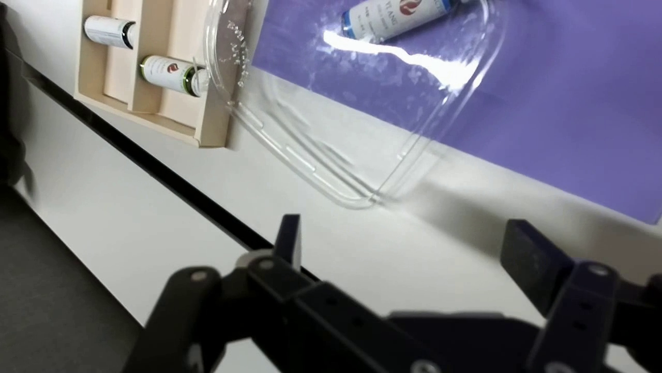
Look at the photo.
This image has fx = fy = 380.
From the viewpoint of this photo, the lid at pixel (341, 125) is 0.253 metres away.
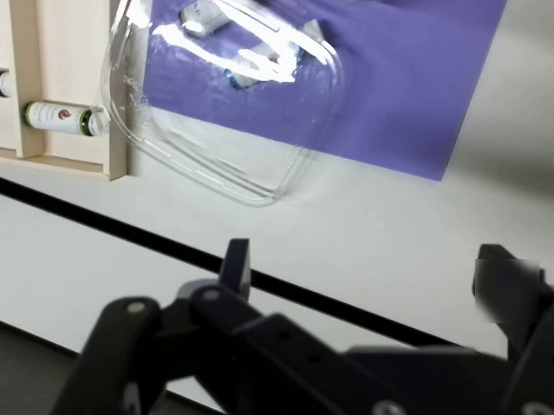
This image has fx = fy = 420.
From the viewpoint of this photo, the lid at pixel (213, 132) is 0.364 metres away.
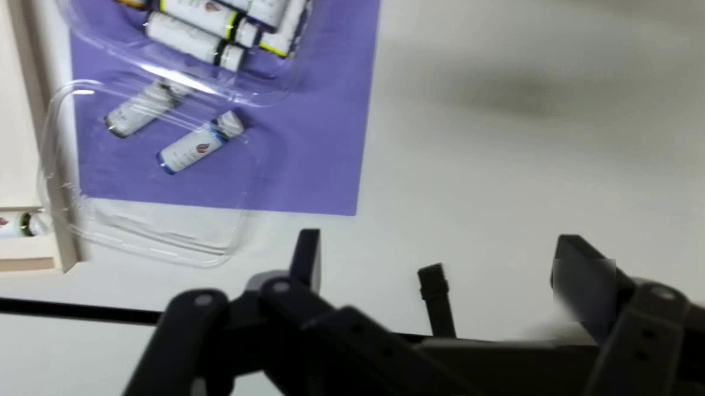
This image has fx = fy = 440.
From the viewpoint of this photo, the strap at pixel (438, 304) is 0.476 metres away.
